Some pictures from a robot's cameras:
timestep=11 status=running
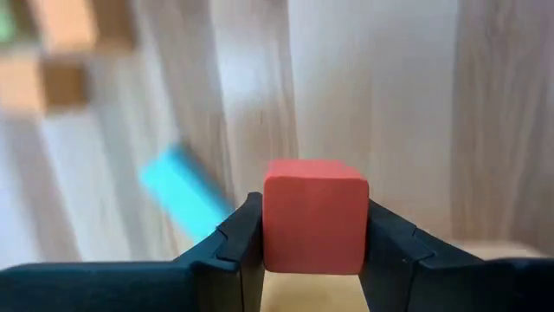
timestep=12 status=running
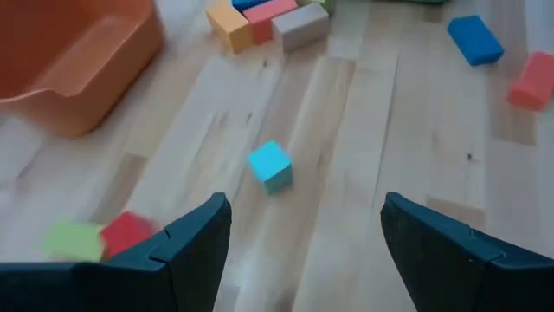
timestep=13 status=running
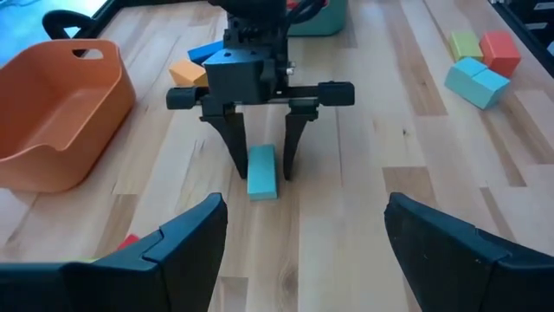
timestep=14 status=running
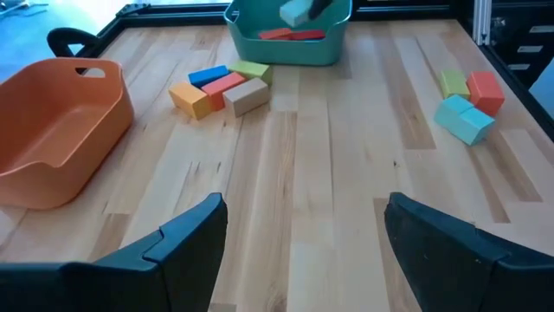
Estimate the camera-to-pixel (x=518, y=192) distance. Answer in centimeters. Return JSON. {"answer_cm": 30.7}
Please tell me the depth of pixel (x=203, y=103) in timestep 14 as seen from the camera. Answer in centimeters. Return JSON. {"answer_cm": 40.4}
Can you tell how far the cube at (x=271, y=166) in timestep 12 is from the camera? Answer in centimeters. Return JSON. {"answer_cm": 24.0}
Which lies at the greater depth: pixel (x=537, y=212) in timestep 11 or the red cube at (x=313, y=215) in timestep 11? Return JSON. {"answer": "pixel (x=537, y=212) in timestep 11"}
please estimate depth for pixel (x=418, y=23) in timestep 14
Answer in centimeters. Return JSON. {"answer_cm": 58.4}
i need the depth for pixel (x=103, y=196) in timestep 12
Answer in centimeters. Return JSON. {"answer_cm": 27.2}
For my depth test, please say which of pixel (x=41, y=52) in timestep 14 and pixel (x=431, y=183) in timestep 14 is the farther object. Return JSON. {"answer": "pixel (x=41, y=52) in timestep 14"}
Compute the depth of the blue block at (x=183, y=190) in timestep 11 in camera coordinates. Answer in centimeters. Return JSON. {"answer_cm": 17.5}
